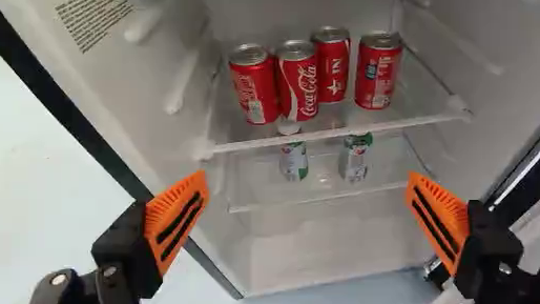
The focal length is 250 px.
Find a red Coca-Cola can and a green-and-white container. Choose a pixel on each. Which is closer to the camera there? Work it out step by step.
Red Coca-Cola can: pixel (251, 63), depth ≈ 31.4 cm
Green-and-white container: pixel (354, 155), depth ≈ 44.2 cm
Depths: 31.4 < 44.2
Answer: red Coca-Cola can
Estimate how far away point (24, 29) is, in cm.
13.7
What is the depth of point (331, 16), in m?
0.51
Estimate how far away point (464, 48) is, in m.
0.36
